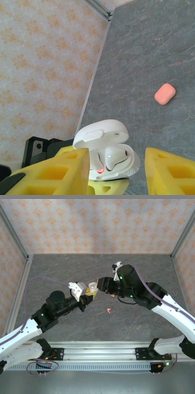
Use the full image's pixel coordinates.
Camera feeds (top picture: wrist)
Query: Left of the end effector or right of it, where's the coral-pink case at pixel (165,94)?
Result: right
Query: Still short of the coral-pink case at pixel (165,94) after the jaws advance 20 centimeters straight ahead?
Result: Yep
